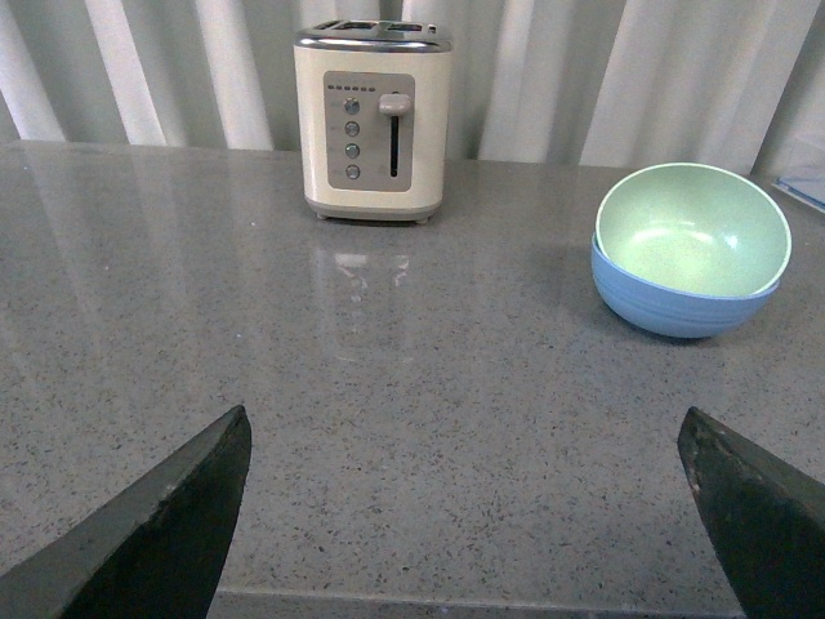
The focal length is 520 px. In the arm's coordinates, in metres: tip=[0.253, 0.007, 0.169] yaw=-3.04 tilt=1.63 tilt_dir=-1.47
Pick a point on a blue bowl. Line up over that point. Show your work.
Blue bowl: at (676, 298)
Where the gripper would land: below the picture
Gap right in the picture ≈ 0.169 m
Gap up in the picture ≈ 0.227 m
Picture right, in the arm's axes = (cos(yaw), sin(yaw)) = (cos(-3.04), sin(-3.04)) = (-0.995, -0.101)
Picture up, in the arm's axes = (-sin(yaw), cos(yaw)) = (0.101, -0.995)
Move = gap right × picture right + gap up × picture up = 0.169 × (-0.995, -0.101) + 0.227 × (0.101, -0.995) = (-0.145, -0.243) m
Goal = tip + move = (0.253, 0.007) + (-0.145, -0.243) = (0.108, -0.236) m
Length of the move = √((-0.145)² + (-0.243)²) = 0.283 m
Lined up before moving (within 0.02 m)? 0.283 ≥ 0.02, so no
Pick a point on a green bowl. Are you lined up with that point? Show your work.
Green bowl: at (691, 228)
Where the gripper would land: below the picture
Gap right in the picture ≈ 0.225 m
Gap up in the picture ≈ 0.330 m
Picture right, in the arm's axes = (cos(yaw), sin(yaw)) = (cos(-3.04), sin(-3.04)) = (-0.995, -0.101)
Picture up, in the arm's axes = (-sin(yaw), cos(yaw)) = (0.101, -0.995)
Move = gap right × picture right + gap up × picture up = 0.225 × (-0.995, -0.101) + 0.330 × (0.101, -0.995) = (-0.191, -0.351) m
Goal = tip + move = (0.253, 0.007) + (-0.191, -0.351) = (0.062, -0.344) m
Length of the move = √((-0.191)² + (-0.351)²) = 0.400 m
Lined up (within 0.02 m)? 0.400 ≥ 0.02, so no
